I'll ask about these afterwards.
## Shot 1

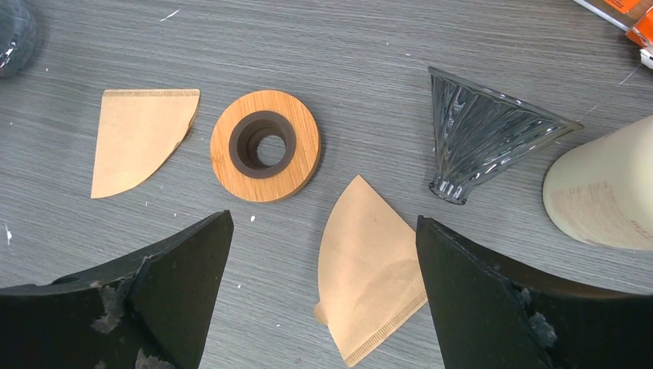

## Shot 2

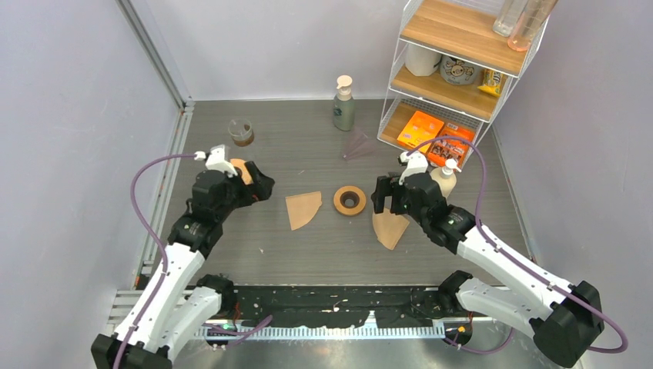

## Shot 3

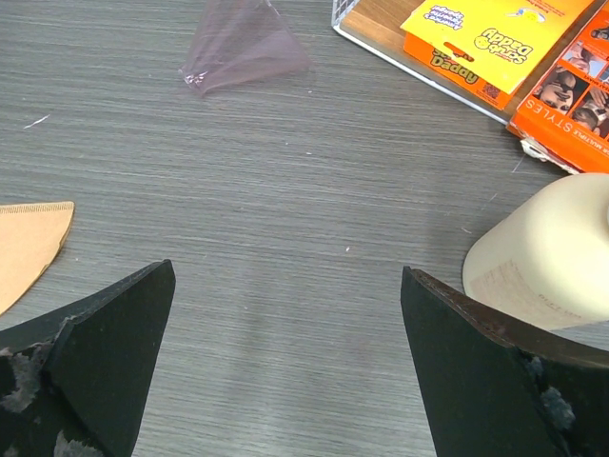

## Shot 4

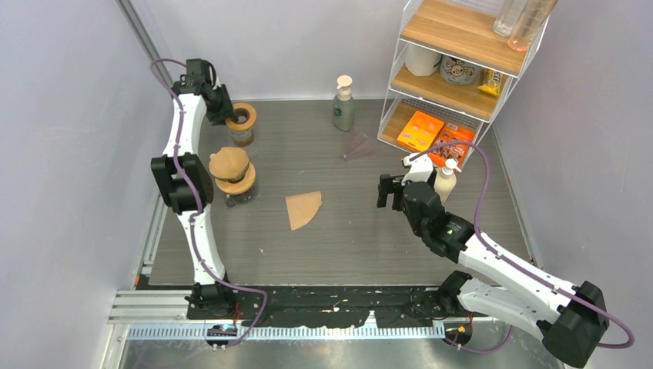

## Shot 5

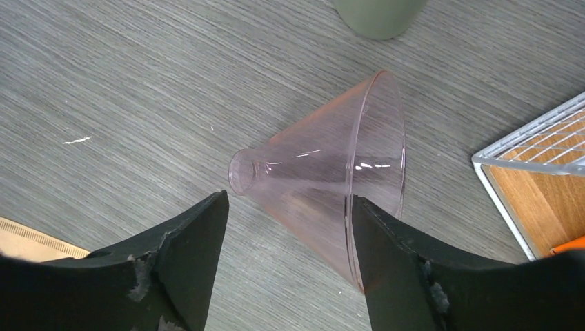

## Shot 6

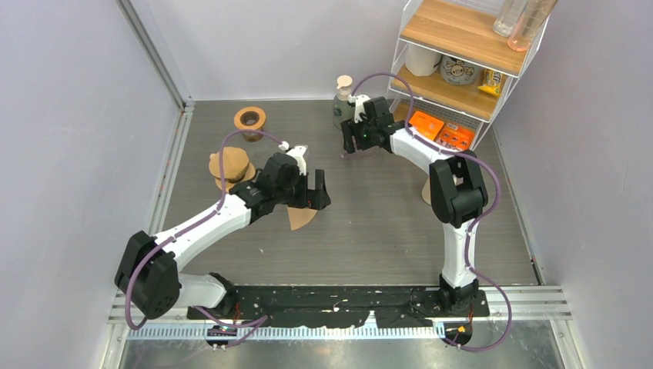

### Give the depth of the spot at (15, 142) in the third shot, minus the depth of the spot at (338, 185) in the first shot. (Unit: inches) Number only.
2.7

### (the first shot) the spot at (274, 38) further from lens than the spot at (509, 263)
Yes.

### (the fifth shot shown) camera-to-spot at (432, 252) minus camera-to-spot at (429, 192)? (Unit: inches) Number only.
-5.2

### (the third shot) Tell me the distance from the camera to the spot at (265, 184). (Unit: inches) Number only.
13.7

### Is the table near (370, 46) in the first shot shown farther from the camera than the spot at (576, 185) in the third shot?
Yes.

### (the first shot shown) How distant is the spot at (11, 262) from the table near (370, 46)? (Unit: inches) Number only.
17.1

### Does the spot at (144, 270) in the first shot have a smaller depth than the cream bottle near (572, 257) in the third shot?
Yes.

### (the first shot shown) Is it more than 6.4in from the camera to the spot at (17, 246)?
Yes.

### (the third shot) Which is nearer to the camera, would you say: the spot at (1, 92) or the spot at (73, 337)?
spot at (73, 337)

